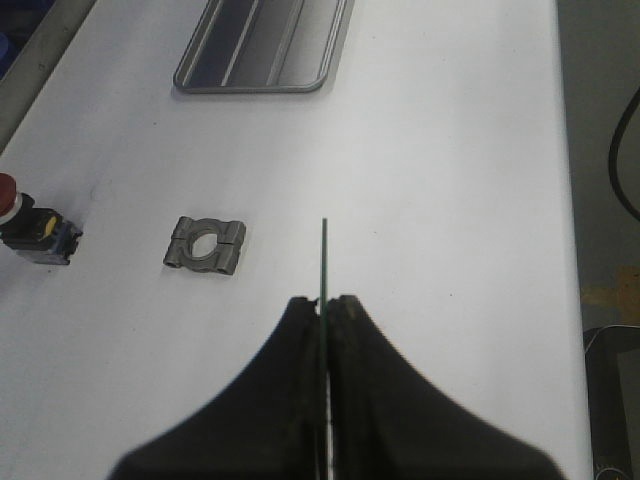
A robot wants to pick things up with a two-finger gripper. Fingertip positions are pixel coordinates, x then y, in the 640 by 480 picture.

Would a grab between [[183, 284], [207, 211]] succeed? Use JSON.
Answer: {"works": true}

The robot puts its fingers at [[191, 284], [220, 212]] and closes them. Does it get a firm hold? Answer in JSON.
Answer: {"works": true}

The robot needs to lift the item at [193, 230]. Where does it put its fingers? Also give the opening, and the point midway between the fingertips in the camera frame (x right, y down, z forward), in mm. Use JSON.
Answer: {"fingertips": [[193, 287], [220, 209]], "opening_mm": 64, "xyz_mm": [-82, 21, 357]}

